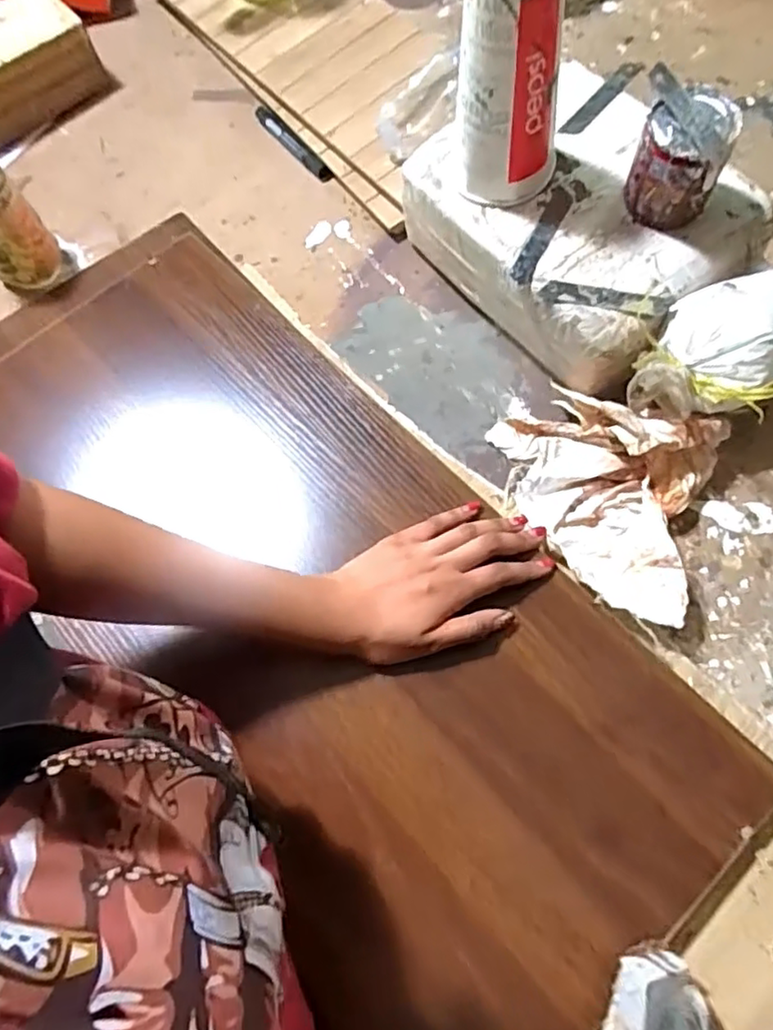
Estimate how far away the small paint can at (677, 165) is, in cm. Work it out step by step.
Endpoints: (704, 92), (656, 230)
Physical size ~ 10.9 cm
Size in the image = sqrt((704 - 656)**2 + (230 - 92)**2) = 146 px
Focal length ~ 640 px
Depth = focal length * physical size / size in the image = 640 * 10.9 / 146 = 47.8 cm
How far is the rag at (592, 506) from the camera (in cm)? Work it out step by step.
Endpoints: (484, 435), (705, 487)
Physical size ~ 18.2 cm
Size in the image = sqrt((705 - 484)**2 + (487 - 435)**2) = 227 px
Depth = focal length * physical size / size in the image = 640 * 18.2 / 227 = 51.3 cm
